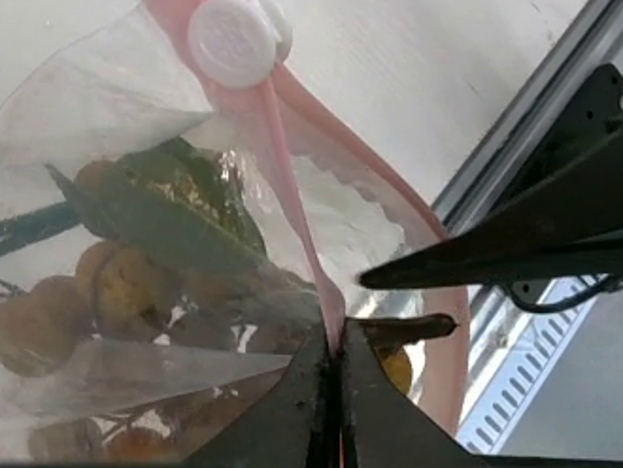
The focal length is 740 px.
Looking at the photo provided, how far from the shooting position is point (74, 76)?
0.41 meters

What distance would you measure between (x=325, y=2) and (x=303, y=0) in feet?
0.05

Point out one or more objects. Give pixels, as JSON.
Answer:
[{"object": "white slider", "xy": [238, 36]}, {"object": "pinkish zipper strip", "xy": [282, 168]}, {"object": "thin green leaves", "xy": [16, 234]}]

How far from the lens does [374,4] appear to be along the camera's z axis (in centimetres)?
49.2

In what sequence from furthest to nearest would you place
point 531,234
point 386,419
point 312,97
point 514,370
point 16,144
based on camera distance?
1. point 514,370
2. point 312,97
3. point 16,144
4. point 531,234
5. point 386,419

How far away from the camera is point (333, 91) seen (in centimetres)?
47.5

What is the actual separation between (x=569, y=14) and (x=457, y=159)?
6.34 inches

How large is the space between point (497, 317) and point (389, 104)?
6.64 inches

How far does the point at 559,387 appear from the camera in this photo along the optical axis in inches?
21.21

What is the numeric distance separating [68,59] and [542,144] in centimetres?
33.0

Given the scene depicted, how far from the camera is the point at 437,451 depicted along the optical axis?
0.272ft

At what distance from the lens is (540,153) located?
0.53m

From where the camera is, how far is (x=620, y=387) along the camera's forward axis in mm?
564

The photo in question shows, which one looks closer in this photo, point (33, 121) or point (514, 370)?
point (33, 121)

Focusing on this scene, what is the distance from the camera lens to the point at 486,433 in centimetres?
51.0

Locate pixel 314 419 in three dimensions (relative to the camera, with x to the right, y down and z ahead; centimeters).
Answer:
(0.0, 2.4, 9.5)

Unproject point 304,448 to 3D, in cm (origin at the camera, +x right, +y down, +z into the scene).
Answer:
(-0.1, 2.4, 8.4)

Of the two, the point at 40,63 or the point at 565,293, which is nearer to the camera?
the point at 40,63
